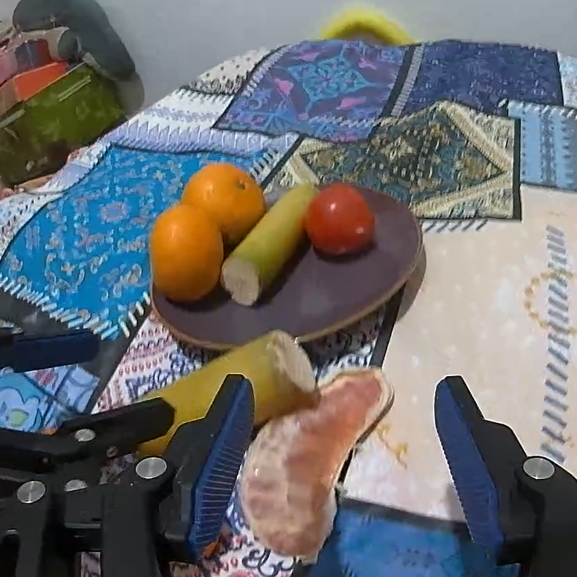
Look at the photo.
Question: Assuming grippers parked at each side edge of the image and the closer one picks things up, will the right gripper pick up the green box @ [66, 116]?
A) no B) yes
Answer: A

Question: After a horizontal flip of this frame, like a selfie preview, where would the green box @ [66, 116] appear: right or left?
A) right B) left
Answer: A

